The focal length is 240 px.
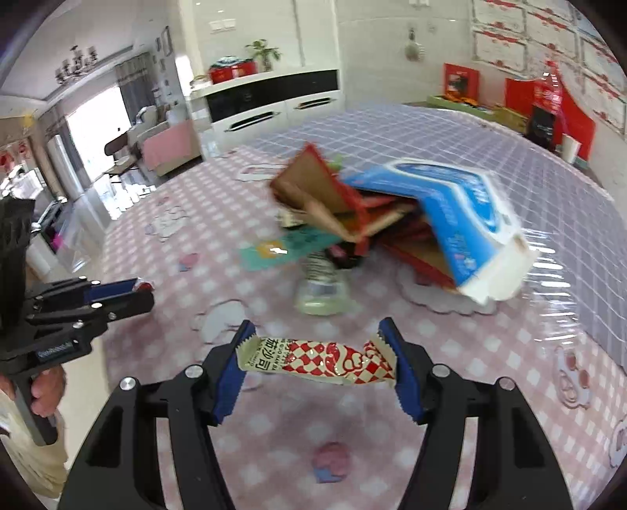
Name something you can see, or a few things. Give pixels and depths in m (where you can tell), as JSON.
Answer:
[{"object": "clear wrapper", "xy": [319, 290]}, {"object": "red-and-white checked candy wrapper", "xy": [321, 359], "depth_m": 0.099}]

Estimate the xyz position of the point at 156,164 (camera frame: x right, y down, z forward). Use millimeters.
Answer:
(-1789, -1117, 2114)

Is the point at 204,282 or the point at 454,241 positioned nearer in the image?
the point at 454,241

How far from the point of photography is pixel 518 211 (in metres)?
0.227

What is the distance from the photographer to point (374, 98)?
1.168 meters

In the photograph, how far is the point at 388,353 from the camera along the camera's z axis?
0.093 meters

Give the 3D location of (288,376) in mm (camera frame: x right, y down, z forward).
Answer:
(-17, 71, 138)

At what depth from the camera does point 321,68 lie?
1106mm

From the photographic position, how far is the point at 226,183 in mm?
330

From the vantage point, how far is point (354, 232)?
0.450 feet

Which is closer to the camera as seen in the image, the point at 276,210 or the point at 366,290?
the point at 366,290

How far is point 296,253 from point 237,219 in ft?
0.419

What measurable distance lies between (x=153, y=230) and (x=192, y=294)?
0.521ft

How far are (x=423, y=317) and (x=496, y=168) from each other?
14.14 inches

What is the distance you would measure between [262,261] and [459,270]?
0.130m

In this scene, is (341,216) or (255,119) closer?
(341,216)

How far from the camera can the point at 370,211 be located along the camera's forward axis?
0.482ft

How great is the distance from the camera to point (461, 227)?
13.4 centimetres
